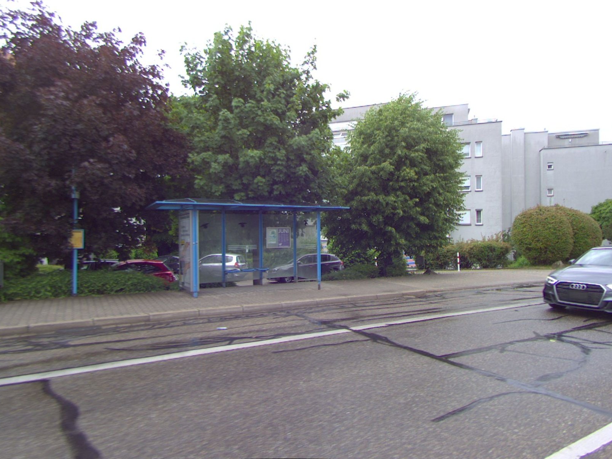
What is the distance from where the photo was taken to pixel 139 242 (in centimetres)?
1313

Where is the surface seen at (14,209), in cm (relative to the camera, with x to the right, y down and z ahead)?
(-676, -44, 845)

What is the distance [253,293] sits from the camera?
9764 mm

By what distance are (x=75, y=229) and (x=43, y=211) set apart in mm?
819

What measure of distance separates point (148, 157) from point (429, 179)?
1040 centimetres

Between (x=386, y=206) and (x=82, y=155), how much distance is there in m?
10.1

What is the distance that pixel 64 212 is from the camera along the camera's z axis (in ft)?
31.3

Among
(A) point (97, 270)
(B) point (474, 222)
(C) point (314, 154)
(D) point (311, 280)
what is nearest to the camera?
(A) point (97, 270)

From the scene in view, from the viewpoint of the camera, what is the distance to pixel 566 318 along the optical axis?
7227mm

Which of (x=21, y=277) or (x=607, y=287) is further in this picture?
(x=21, y=277)

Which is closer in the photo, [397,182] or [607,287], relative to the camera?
[607,287]

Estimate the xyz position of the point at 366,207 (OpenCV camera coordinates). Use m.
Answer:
(2.41, -0.84, 15.14)

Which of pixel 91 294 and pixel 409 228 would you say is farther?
pixel 409 228

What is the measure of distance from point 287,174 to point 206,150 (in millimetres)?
3286

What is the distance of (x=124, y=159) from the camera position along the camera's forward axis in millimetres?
9389

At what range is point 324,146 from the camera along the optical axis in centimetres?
1152

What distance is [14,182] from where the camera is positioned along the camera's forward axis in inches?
367

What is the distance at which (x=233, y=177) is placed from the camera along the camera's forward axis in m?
10.9

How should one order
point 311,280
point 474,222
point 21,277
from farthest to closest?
point 474,222
point 311,280
point 21,277

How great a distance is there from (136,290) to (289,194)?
5.10 m

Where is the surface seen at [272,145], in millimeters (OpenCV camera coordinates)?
(-946, -2307, 10748)

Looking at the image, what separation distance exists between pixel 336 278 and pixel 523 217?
47.8 feet

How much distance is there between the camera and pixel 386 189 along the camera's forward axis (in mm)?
15360
